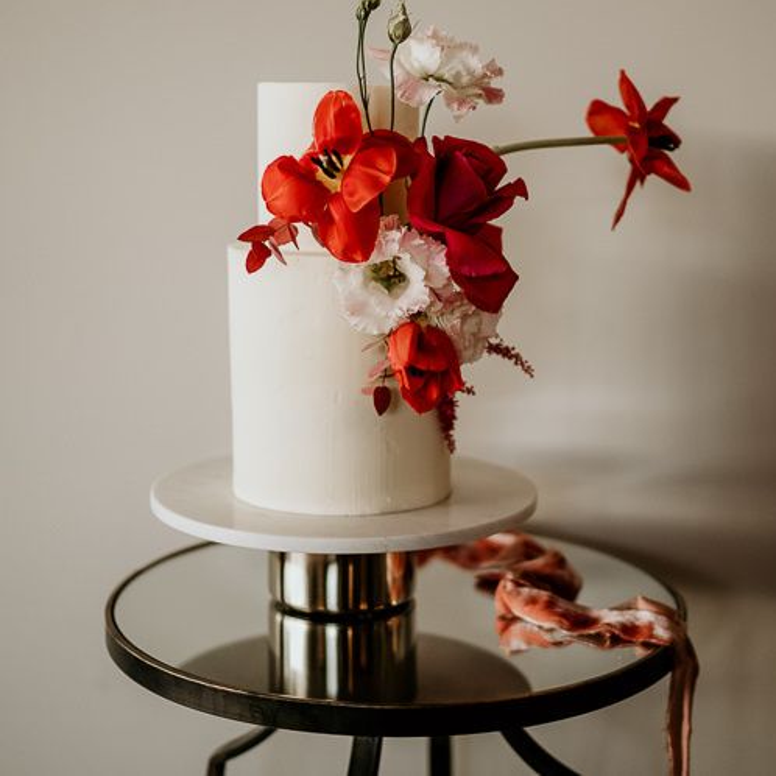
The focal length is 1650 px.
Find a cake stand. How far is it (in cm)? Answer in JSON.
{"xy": [343, 571], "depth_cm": 118.1}
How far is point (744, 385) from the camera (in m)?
1.435
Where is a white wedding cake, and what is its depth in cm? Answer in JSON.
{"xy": [317, 363], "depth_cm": 113.7}
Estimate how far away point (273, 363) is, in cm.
114.5
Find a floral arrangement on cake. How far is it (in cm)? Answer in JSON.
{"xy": [427, 208], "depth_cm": 108.2}
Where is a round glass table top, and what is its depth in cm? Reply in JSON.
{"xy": [363, 664], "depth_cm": 113.7}
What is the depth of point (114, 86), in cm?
142.3
